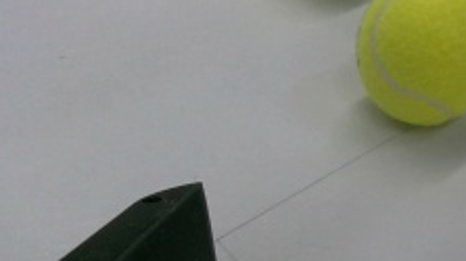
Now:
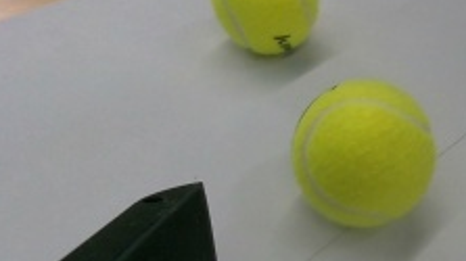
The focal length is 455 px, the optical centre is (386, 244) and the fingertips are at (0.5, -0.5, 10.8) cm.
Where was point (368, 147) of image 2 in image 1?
[440, 22]
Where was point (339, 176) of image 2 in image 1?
[408, 52]
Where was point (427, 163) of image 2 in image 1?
out of view
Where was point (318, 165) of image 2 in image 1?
[388, 42]
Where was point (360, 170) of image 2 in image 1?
[430, 45]
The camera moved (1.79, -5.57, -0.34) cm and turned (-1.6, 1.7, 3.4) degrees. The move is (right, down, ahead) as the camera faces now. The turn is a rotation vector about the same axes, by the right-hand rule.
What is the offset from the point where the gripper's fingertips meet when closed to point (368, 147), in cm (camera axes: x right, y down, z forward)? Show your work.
In image 1: (440, 22)
Lens distortion: small
With the camera's turn undone = (440, 22) rotated by (1.6, -1.7, -3.4) degrees = (413, 4)
Parallax in y = 4 - 147 = -143 px
Pixels from centre = 4 - 244 = -240 px
Depth = (focal length * move down - pixels from centre * move ahead) / parallax = (455 * (-5.57) - (-240) * (-0.34)) / (-143) = (-2534.35 - 81.6) / (-143) = -2615.95 / (-143) = 18.3 cm
Right of the camera = (x - centre x) * depth / focal length = (368 - 386) * 18.3 / 455 = -0.7 cm
Down from the camera = (y - centre y) * depth / focal length = (147 - 244) * 18.3 / 455 = -3.9 cm
Offset = (right, down, depth) - fingertips = (-0.7, -3.9, 18.3) - (0.5, -0.5, 10.8) = (-1.2, -3.4, 7.5) cm
Between the fingers? no
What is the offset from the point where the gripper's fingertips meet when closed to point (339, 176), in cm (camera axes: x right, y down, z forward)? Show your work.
In image 1: (408, 52)
Lens distortion: small
With the camera's turn undone = (408, 52) rotated by (1.6, -1.7, -3.4) degrees = (383, 36)
Parallax in y = 36 - 176 = -140 px
Pixels from centre = 36 - 244 = -208 px
Depth = (focal length * move down - pixels from centre * move ahead) / parallax = (455 * (-5.57) - (-208) * (-0.34)) / (-140) = (-2534.35 - 70.72) / (-140) = -2605.07 / (-140) = 18.6 cm
Right of the camera = (x - centre x) * depth / focal length = (339 - 386) * 18.6 / 455 = -1.9 cm
Down from the camera = (y - centre y) * depth / focal length = (176 - 244) * 18.6 / 455 = -2.8 cm
Offset = (right, down, depth) - fingertips = (-1.9, -2.8, 18.6) - (0.5, -0.5, 10.8) = (-2.4, -2.3, 7.8) cm
Between the fingers? no
